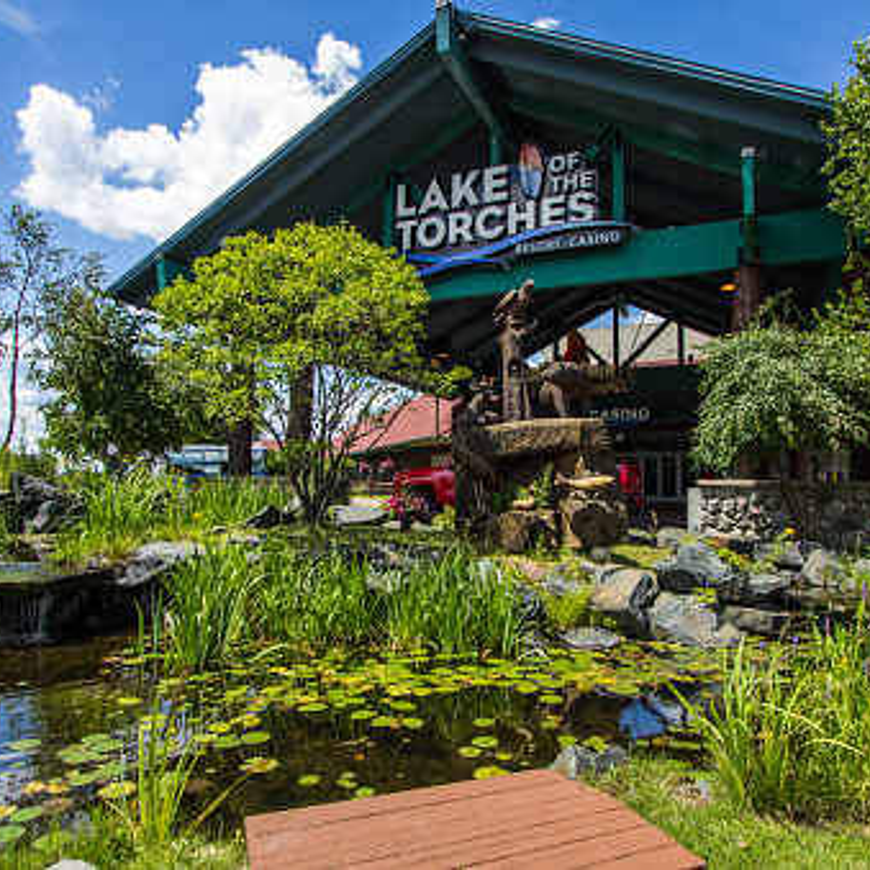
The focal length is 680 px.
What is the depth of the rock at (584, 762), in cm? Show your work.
Edges: (552, 763), (626, 761)
True size: about 37.0 cm
Size in the image = sqrt((626 - 552)^2 + (763 - 761)^2) = 74 px
Distance from the camera = focal length * true size / size in the image = 680 * 37.0 / 74 = 340.0 cm
